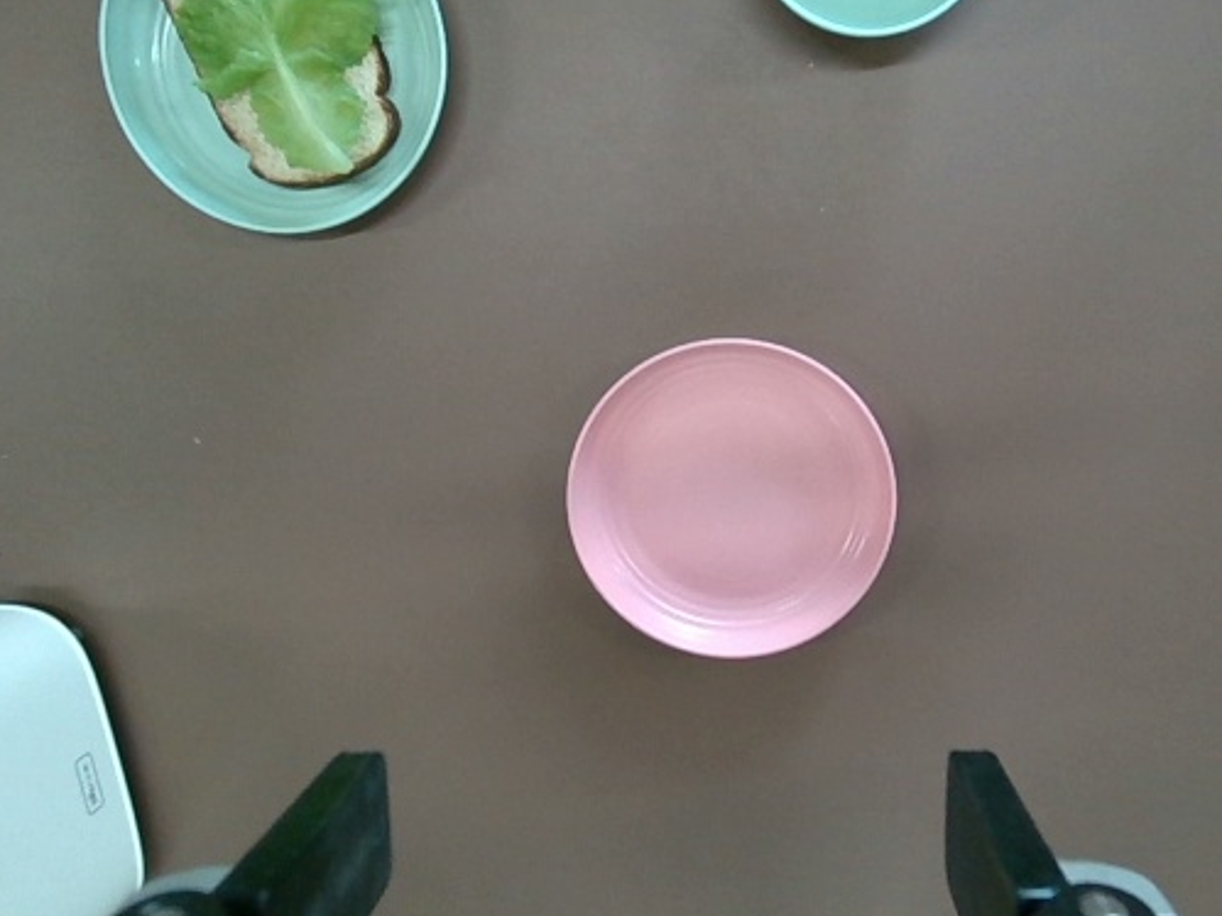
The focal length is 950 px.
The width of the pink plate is 20 cm.
